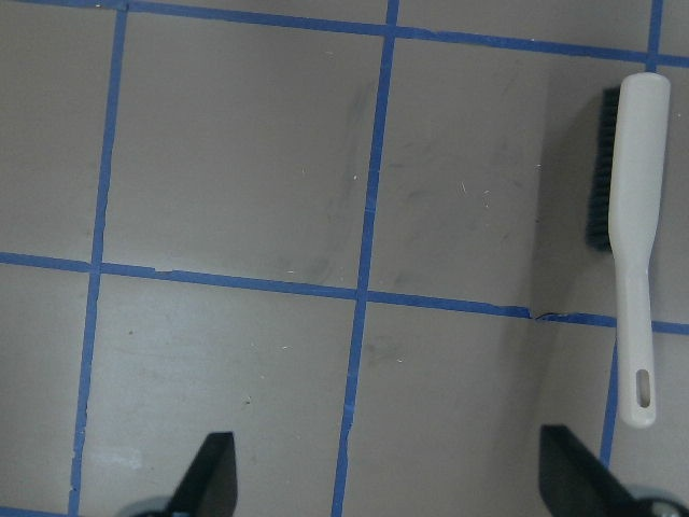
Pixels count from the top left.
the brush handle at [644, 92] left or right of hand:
right
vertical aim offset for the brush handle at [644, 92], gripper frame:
up: 16.6 centimetres
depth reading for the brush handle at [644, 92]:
39.5 centimetres
